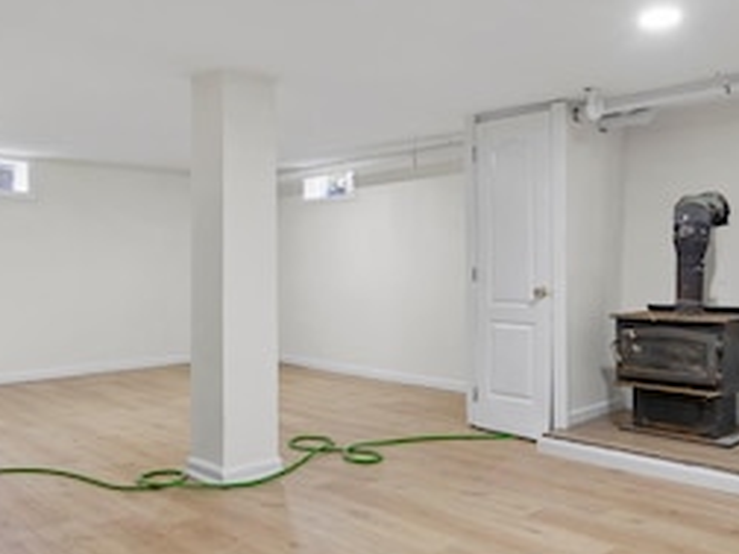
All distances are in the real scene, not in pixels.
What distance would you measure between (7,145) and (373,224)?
3722 millimetres

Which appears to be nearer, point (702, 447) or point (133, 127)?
point (702, 447)

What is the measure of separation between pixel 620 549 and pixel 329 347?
17.8 feet

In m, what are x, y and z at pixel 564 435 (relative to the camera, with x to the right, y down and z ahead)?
(1.36, 1.09, 4.76)

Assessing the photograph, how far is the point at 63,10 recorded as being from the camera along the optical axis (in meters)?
3.22

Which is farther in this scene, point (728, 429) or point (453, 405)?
point (453, 405)

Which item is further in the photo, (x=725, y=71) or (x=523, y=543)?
(x=725, y=71)

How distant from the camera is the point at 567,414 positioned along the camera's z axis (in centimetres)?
495

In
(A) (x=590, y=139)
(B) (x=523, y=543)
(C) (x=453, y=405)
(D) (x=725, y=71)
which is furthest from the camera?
(C) (x=453, y=405)

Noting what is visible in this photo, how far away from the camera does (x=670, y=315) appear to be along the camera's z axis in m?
4.65

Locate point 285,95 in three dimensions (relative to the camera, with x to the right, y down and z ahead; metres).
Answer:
(-0.55, -1.24, 4.76)

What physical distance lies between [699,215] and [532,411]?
1805 millimetres

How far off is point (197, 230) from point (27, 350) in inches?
183

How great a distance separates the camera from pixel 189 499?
12.6 ft

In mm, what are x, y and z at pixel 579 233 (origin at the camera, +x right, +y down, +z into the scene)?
(1559, -328, 5054)

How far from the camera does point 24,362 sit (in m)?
7.73

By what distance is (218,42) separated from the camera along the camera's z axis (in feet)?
11.8

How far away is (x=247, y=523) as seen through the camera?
11.4ft

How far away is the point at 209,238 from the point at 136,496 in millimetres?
1470

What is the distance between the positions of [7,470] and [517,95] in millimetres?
4063

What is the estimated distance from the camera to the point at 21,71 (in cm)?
427

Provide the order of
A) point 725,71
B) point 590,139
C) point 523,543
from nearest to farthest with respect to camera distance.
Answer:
1. point 523,543
2. point 725,71
3. point 590,139

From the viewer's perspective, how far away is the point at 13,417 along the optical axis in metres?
5.97
